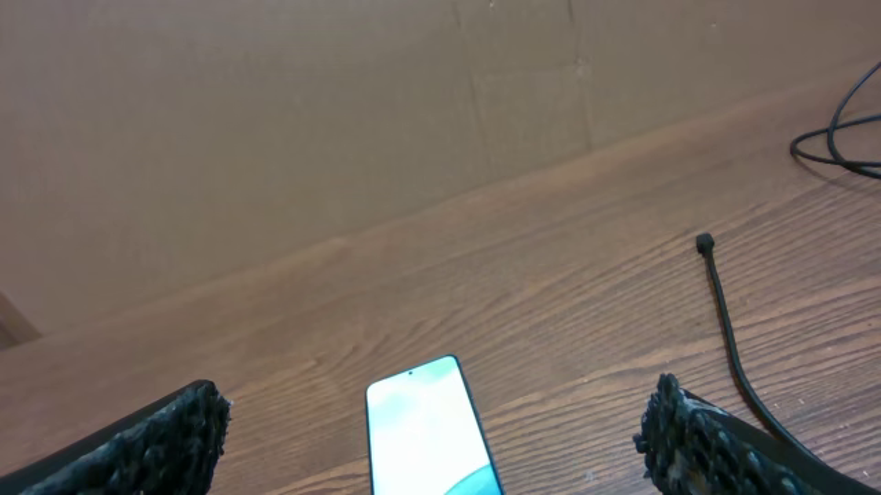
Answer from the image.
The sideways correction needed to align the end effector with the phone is 0.7cm to the left.
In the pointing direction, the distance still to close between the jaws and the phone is 12.6cm.
